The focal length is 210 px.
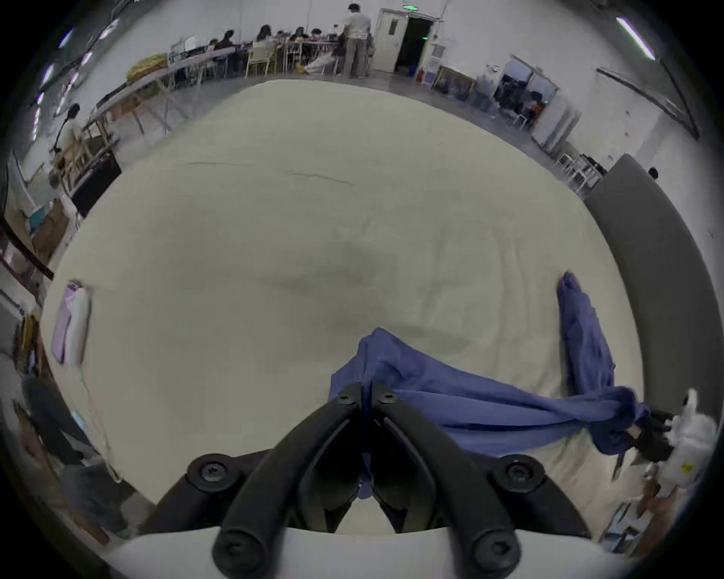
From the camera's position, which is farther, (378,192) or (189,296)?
(378,192)

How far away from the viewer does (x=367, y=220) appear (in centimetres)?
31.0

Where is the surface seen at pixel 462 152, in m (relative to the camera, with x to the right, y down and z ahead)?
(0.304, -0.419, 0.516)

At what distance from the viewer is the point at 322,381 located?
20.6 cm

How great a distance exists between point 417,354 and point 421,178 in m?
0.346

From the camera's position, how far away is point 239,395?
182 mm

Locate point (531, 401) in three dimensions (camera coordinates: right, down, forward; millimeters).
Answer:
(231, 152, 207)

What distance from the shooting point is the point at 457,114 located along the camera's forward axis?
8.687 ft

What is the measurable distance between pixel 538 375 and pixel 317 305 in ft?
1.125

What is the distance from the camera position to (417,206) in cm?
34.6

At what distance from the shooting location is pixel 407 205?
342mm

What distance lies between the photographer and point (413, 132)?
1.686ft

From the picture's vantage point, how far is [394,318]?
0.817ft

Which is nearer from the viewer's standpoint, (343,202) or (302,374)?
(302,374)

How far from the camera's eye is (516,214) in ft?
1.359

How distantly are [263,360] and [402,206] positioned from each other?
1.009ft

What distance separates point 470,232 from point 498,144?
0.775 metres

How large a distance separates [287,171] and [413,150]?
1.027 ft

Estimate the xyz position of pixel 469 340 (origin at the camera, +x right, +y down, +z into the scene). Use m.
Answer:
(0.138, 0.066, 0.251)

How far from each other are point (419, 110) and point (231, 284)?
3.149 ft
